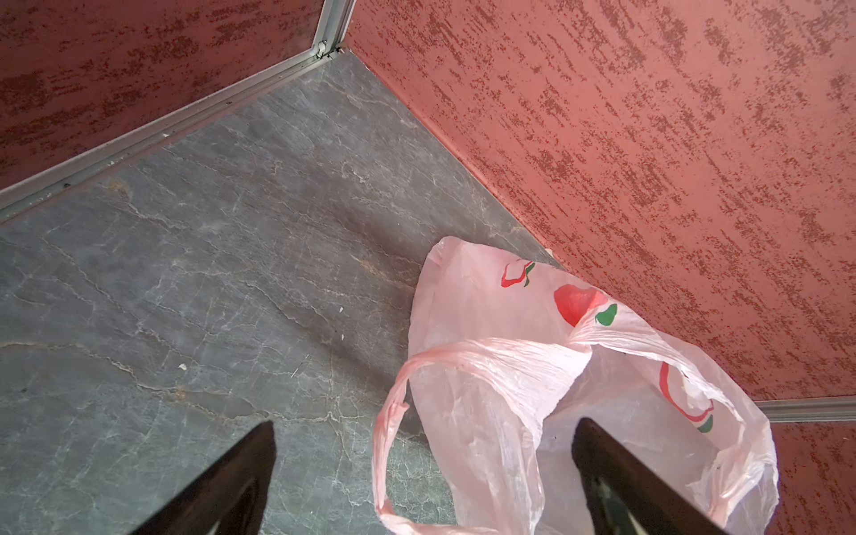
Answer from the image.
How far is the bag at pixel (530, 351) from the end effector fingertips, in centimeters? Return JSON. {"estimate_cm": 12.1}
